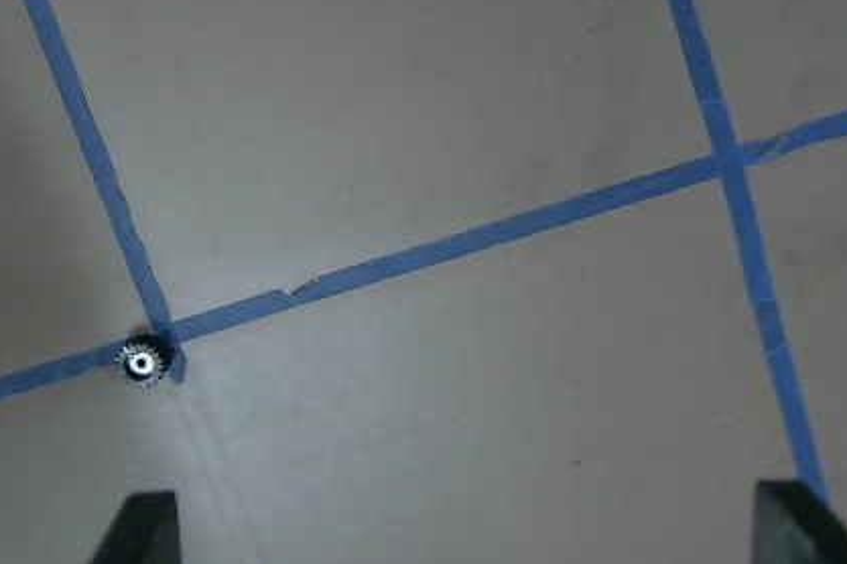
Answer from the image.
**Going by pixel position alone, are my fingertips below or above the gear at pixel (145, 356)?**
Below

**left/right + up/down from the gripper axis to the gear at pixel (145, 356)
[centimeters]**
Left 11.8cm and down 5.0cm

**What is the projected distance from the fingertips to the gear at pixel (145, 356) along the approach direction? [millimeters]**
241mm

